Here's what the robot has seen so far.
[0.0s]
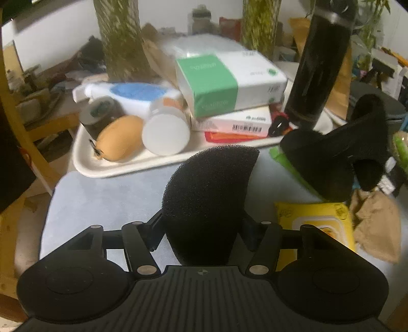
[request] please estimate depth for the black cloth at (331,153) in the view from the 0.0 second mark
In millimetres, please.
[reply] 128 millimeters
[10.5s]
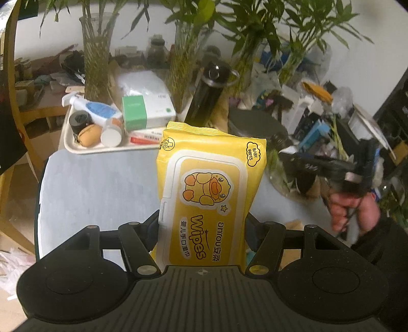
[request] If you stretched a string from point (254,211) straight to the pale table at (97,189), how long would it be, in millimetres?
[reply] 384 millimeters
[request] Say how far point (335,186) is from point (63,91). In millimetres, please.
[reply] 877 millimeters
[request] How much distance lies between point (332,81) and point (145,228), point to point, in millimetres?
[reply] 1568 millimeters
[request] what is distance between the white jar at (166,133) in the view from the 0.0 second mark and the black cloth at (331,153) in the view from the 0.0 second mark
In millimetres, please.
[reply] 164 millimeters
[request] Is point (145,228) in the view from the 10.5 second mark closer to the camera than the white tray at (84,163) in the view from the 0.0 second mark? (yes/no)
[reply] Yes
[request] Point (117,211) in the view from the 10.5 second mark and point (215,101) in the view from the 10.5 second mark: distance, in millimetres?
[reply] 345 millimeters
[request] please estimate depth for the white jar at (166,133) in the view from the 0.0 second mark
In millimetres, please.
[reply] 199 millimeters
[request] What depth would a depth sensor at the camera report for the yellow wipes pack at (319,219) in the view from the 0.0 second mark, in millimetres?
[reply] 150 millimeters
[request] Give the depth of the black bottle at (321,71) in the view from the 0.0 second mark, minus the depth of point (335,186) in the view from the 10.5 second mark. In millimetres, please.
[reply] -55 millimeters
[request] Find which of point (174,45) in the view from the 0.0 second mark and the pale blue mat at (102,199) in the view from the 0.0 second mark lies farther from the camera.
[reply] Point (174,45) in the view from the 0.0 second mark
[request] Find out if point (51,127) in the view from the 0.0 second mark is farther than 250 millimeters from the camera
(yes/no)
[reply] Yes
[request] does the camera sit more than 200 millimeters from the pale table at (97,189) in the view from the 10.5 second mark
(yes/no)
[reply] Yes
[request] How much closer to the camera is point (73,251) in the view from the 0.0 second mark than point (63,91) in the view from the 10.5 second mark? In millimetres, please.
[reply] 477 millimeters
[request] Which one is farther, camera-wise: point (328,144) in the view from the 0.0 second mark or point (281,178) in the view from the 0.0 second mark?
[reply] Point (281,178) in the view from the 0.0 second mark
